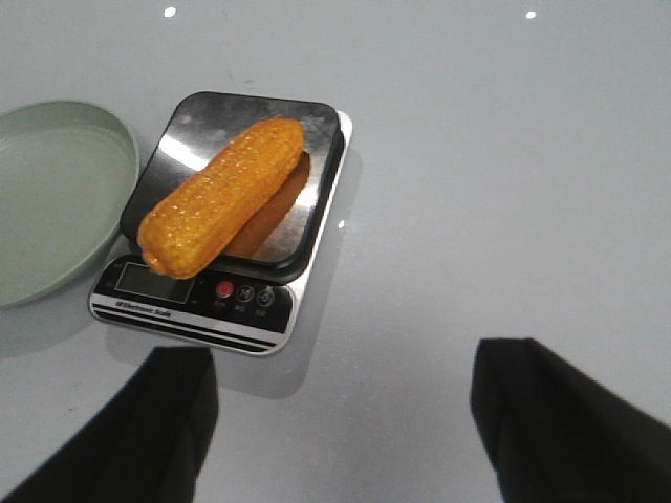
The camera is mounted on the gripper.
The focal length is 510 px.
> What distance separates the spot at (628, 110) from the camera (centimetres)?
40.5 centimetres.
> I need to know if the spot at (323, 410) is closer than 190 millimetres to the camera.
No.
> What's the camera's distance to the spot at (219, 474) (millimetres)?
311 millimetres.
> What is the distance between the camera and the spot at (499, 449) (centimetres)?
9.5 centimetres.
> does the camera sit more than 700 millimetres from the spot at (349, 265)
No.
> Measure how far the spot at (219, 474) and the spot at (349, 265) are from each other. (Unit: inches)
6.1 inches.
